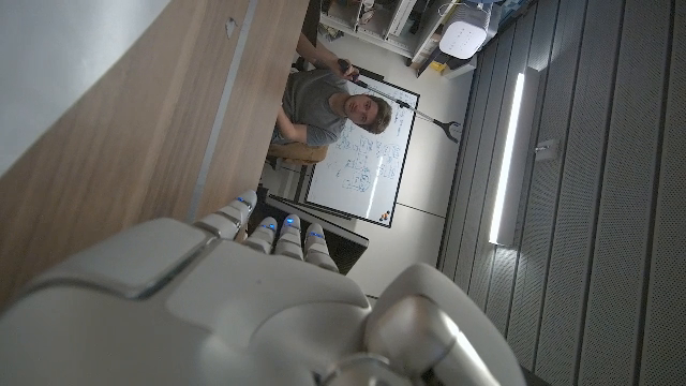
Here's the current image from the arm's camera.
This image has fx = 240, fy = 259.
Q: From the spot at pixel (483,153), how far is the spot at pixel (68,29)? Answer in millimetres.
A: Close to 2446 millimetres.
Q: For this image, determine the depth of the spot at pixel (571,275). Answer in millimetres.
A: Roughly 1265 millimetres.
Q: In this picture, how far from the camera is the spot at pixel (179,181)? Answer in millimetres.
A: The camera is 213 millimetres from the spot at pixel (179,181).
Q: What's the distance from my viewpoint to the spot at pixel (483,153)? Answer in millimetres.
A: I'd say 2088 millimetres.
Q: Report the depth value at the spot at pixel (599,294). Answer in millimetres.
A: Maybe 1136 millimetres.
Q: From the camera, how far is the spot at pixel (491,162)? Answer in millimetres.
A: The depth is 1989 millimetres.
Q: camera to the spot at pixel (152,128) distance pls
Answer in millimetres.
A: Somewhere near 167 millimetres.
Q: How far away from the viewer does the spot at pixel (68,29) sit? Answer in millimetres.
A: It's about 102 millimetres away.
